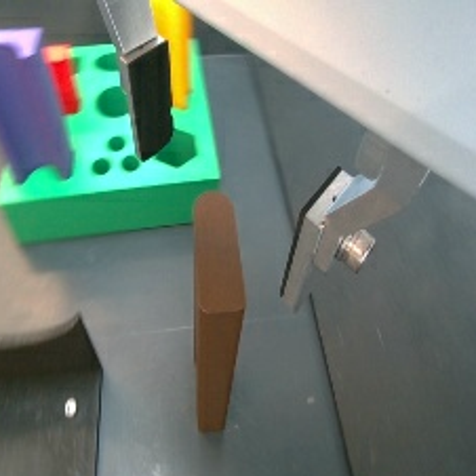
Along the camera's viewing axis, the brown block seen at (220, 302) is 6.4 inches out.
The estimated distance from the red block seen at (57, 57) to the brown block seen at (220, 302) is 12.5 inches.
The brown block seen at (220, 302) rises 6.0 inches from the work surface.
